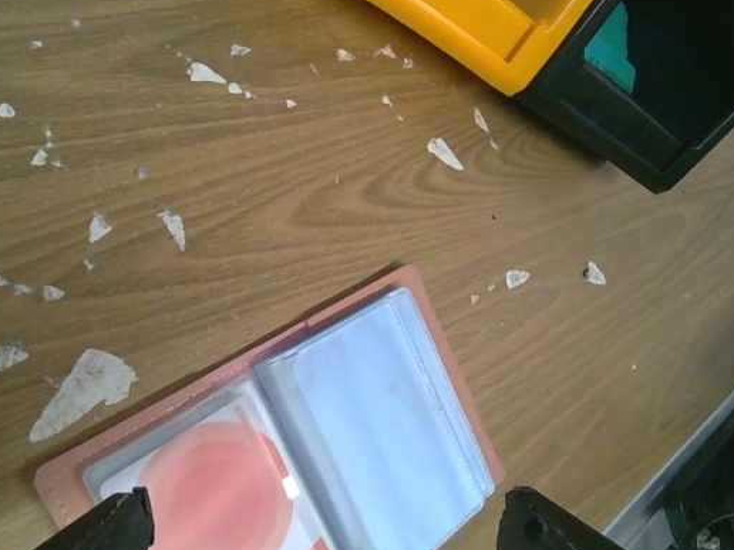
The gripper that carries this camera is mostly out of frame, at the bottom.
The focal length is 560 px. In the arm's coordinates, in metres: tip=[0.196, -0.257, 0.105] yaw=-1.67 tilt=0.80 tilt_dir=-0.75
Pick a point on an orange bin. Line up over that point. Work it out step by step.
Orange bin: at (502, 27)
Where the gripper would land: (171, 480)
Error right in the picture: about 0.117 m
Error up in the picture: about 0.172 m
Picture right, in the arm's axes = (cos(yaw), sin(yaw)) = (cos(-1.67), sin(-1.67)) = (-0.099, -0.995)
Picture up, in the arm's axes = (-sin(yaw), cos(yaw)) = (0.995, -0.099)
Move = error right * picture right + error up * picture up = 0.117 * (-0.099, -0.995) + 0.172 * (0.995, -0.099) = (0.160, -0.133) m
Target = tip + move = (0.196, -0.257) + (0.160, -0.133) = (0.356, -0.390) m
Distance to move = sqrt(0.160^2 + (-0.133)^2) = 0.208 m
Lined up to begin with (within 0.02 m)? 0.208 >= 0.02, so no
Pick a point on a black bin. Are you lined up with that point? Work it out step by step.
Black bin: at (699, 31)
Where the gripper would land: (171, 480)
Error right in the picture: about 0.263 m
Error up in the picture: about 0.218 m
Picture right, in the arm's axes = (cos(yaw), sin(yaw)) = (cos(-1.67), sin(-1.67)) = (-0.099, -0.995)
Picture up, in the arm's axes = (-sin(yaw), cos(yaw)) = (0.995, -0.099)
Move = error right * picture right + error up * picture up = 0.263 * (-0.099, -0.995) + 0.218 * (0.995, -0.099) = (0.191, -0.283) m
Target = tip + move = (0.196, -0.257) + (0.191, -0.283) = (0.387, -0.540) m
Distance to move = sqrt(0.191^2 + (-0.283)^2) = 0.341 m
Lined up (within 0.02 m)? 0.341 >= 0.02, so no
